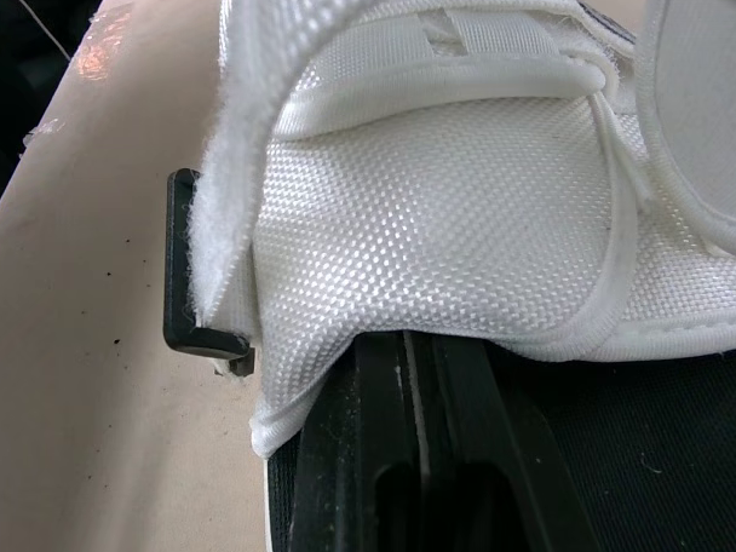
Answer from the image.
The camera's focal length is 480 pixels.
What's the camera depth reading for the surface at column 390, row 367, in inches? Leave out the unit.
2.4
Could you check which is nearer to the camera, the surface at column 118, row 536 or the surface at column 431, row 400?
surface at column 431, row 400
Could you estimate how far the surface at column 626, row 483 is from the camera, in inches? Leave out the unit.
3.4
Is the separation between the surface at column 693, row 79 and the camera under 4.1 inches? Return a boolean.
true
What depth does the camera see the surface at column 487, row 28 at, in inches? Leave out the unit.
3.5
Compute the depth of the surface at column 511, row 222 in camera coordinates. [inches] Leave out the unit.
2.9
How far would I have to move to get from the surface at column 431, row 400 to the surface at column 693, row 79 in a straight line, in inches? Leave out the unit.
2.4
Let me check the distance from the surface at column 390, row 367 to the surface at column 487, row 28. [inches] Leave out the unit.
2.7
